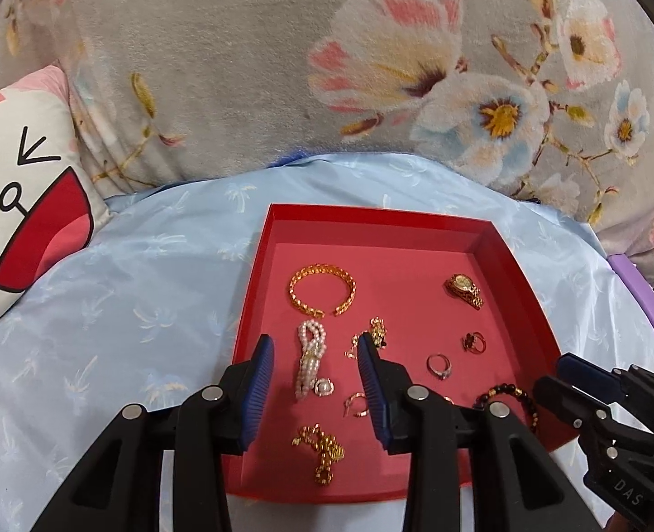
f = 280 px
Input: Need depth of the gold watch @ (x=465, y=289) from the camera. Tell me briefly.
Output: Roughly 24.4 cm from the viewpoint.
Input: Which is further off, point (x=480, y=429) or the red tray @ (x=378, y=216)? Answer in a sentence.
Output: The red tray @ (x=378, y=216) is the farther one.
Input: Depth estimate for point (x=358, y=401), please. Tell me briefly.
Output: Depth: 18.0 cm.
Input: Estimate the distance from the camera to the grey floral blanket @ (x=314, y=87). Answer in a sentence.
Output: It's 28.1 cm away.
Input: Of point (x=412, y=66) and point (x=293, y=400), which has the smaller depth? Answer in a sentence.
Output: That's point (x=293, y=400).
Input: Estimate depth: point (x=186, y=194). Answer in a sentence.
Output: The depth is 33.2 cm.
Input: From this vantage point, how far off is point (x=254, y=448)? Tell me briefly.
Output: Depth: 14.7 cm.
